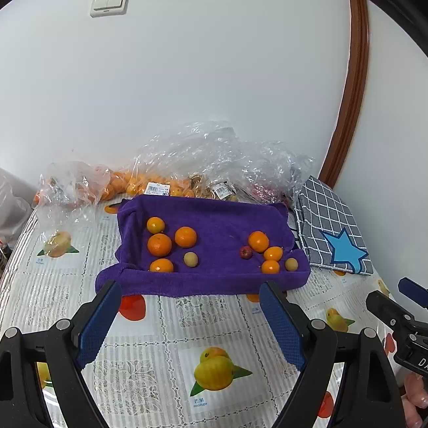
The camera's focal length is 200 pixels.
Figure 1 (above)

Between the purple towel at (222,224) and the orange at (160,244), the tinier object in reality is the orange.
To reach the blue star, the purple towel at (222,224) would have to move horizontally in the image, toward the right.
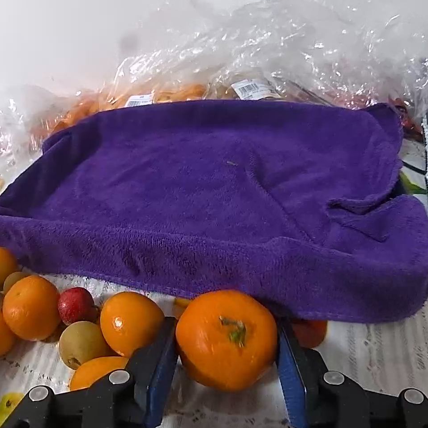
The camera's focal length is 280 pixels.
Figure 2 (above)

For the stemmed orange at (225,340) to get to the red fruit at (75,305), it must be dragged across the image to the left.
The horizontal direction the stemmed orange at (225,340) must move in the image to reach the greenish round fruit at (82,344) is left.
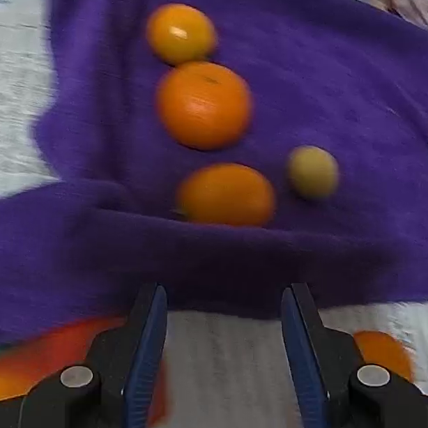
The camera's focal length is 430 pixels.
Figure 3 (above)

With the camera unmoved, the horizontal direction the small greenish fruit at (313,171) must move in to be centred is left.
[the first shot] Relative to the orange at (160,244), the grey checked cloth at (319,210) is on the right in the image.
